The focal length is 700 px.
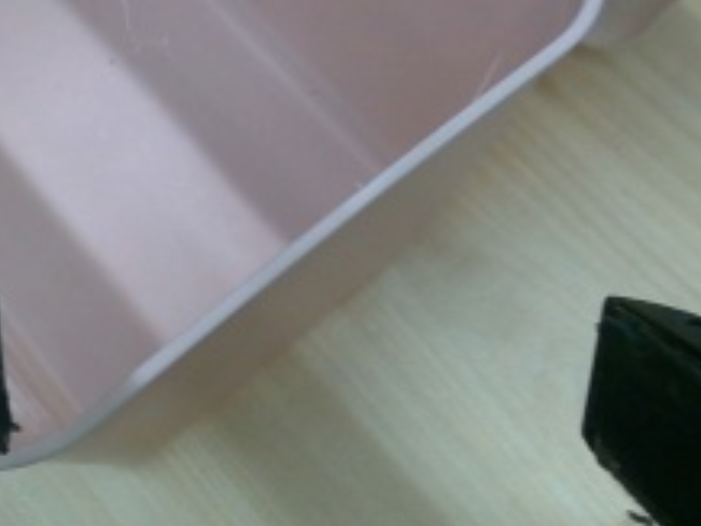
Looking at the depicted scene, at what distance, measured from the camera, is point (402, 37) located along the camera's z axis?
21.8 centimetres

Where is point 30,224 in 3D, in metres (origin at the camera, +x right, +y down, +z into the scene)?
(-0.114, -0.014, 0.236)

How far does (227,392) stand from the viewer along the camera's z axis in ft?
0.75

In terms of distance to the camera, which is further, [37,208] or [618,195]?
[618,195]

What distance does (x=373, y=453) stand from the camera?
0.23 m

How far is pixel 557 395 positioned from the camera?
247 millimetres

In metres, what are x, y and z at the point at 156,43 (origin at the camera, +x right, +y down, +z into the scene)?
(-0.075, -0.085, 0.264)

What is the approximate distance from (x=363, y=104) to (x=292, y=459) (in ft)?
0.42

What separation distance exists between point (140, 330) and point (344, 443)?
3.06 inches

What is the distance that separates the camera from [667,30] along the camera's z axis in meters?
0.30

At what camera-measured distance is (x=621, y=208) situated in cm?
27.2

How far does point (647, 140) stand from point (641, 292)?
60 millimetres

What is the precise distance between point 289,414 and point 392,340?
4.4cm

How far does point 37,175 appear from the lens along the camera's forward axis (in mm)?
242

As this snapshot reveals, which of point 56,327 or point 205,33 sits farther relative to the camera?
point 205,33

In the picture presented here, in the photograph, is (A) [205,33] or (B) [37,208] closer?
(B) [37,208]

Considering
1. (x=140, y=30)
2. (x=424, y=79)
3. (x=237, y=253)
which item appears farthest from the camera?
(x=140, y=30)

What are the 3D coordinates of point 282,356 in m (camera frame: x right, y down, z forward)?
(-0.024, 0.032, 0.236)

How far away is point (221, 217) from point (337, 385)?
7.1cm

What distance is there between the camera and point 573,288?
0.26 m

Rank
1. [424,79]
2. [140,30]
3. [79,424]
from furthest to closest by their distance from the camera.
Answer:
[140,30]
[424,79]
[79,424]

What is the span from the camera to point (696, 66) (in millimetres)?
295

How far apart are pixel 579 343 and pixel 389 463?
7.8 cm
